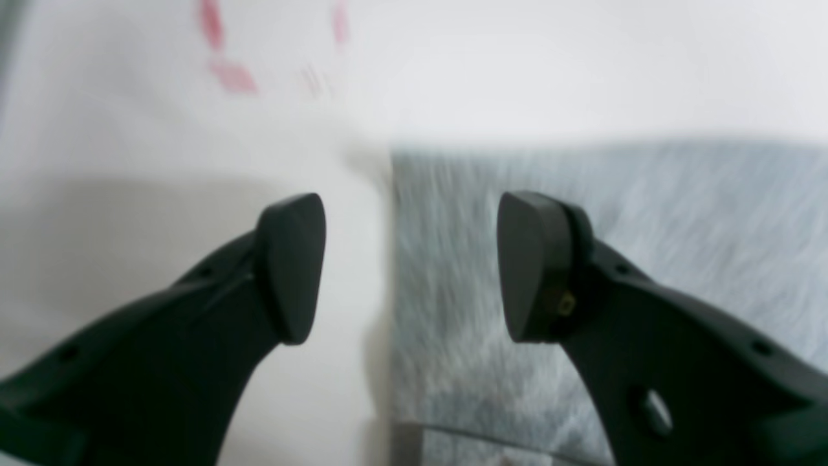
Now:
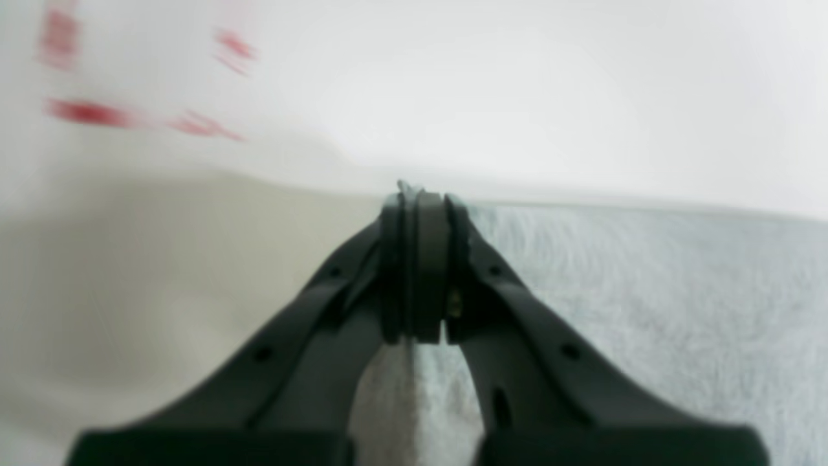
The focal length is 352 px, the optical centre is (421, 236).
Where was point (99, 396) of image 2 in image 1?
hidden
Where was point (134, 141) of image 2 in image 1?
[269, 99]
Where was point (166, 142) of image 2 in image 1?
[292, 98]
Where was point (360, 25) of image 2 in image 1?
out of view
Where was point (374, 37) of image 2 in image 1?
out of view
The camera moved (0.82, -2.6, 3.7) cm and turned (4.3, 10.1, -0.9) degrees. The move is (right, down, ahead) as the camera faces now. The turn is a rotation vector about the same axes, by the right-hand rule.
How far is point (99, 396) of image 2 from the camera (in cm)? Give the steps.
In image 1: hidden, so can't triangulate
Estimated depth ≈ 16.0 cm
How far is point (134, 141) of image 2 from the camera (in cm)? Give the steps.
In image 1: (269, 99)
Lens distortion: small
Without the rotation = (269, 99) rotated by (-4.3, -10.1, 0.9) degrees = (196, 114)
Parallax in x = 196 - 134 = 62 px
Pixels from centre = 196 - 421 = -225 px
Depth = (focal length · move right - pixels from centre · move ahead) / parallax = (352 · 0.82 - (-225) · 3.7) / 62 = (288.64 - (-832.5)) / 62 = 1121.14 / 62 = 18.1 cm
